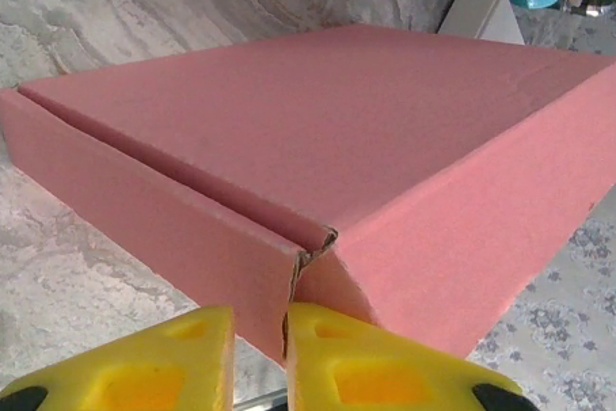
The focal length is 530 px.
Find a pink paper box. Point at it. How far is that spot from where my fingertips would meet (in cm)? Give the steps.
Where the fingertips would meet: at (255, 332), depth ≈ 9.3 cm
Pink paper box: at (391, 178), depth ≈ 10.9 cm
Ahead = object depth - fingertip depth = 10.9 - 9.3 = 1.6 cm
Right of the fingertips ≈ 2.8 cm
Down from the fingertips ≈ -2.6 cm
Distance = √(ahead² + right² + down²) = √(1.6² + 2.8² + (-2.6)²) = 4.1 cm
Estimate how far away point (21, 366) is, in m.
0.218
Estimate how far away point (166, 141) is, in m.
0.128
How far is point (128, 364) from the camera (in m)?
0.070
